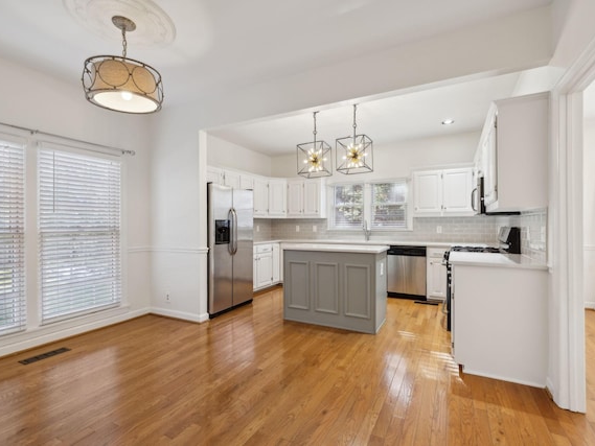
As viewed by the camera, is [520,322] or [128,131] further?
[128,131]

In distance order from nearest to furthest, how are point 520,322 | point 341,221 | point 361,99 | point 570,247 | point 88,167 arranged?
1. point 570,247
2. point 520,322
3. point 361,99
4. point 88,167
5. point 341,221

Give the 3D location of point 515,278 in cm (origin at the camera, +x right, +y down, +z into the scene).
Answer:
(178, 45, 241)

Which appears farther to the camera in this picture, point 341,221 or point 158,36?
point 341,221

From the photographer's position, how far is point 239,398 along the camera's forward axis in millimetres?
2260

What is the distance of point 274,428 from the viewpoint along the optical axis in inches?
75.6

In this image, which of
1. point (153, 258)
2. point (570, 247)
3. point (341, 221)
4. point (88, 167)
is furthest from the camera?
point (341, 221)

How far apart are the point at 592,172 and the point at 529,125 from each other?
10.5 feet

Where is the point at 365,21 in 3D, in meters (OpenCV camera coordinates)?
(0.56, -1.64, 2.42)

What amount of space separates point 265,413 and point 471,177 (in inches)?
184

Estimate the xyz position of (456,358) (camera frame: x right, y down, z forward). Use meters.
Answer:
(1.40, 1.19, 2.59)

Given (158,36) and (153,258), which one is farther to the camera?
(153,258)

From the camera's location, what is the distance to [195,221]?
4109mm

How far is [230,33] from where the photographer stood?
2.61 meters

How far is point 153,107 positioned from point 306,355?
2.64m

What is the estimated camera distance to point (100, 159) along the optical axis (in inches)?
153

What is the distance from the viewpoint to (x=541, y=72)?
250 cm

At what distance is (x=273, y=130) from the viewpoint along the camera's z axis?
5.08 metres

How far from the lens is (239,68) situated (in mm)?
3194

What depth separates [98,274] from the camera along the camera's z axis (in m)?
3.87

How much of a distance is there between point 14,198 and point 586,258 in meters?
7.37

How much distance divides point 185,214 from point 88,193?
3.76ft

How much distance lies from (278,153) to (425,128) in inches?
126
